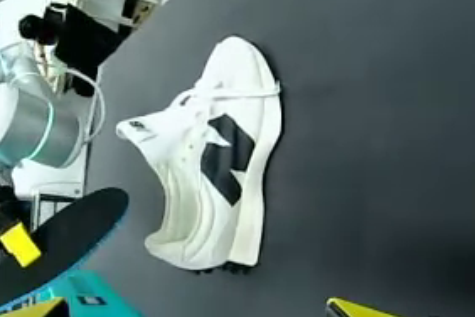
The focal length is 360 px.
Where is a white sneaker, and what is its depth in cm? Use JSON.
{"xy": [208, 145], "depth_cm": 38.3}
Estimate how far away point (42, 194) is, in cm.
296.8
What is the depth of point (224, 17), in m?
0.542
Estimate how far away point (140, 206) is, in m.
0.717
